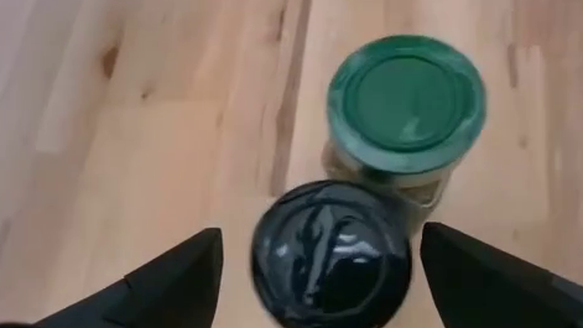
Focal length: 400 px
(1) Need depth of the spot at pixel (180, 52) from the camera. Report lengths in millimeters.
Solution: 270 millimeters
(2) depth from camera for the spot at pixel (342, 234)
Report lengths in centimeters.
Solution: 11 centimeters
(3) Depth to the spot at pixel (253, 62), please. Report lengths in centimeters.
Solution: 26 centimeters
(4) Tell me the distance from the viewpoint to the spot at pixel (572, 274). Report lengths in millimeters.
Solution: 187 millimeters
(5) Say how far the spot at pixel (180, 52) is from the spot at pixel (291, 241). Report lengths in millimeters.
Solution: 203 millimeters
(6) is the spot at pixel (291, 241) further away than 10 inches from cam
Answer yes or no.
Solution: no
